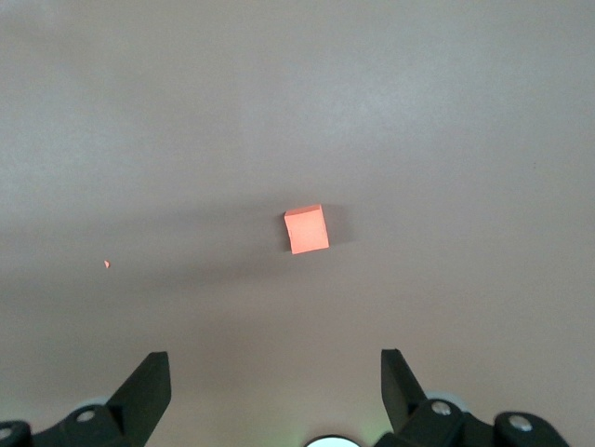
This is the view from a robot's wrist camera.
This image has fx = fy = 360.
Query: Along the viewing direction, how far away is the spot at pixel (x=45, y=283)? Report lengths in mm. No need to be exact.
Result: 670 mm
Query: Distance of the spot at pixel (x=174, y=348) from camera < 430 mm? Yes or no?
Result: no
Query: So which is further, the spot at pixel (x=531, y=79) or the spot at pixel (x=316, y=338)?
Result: the spot at pixel (x=316, y=338)
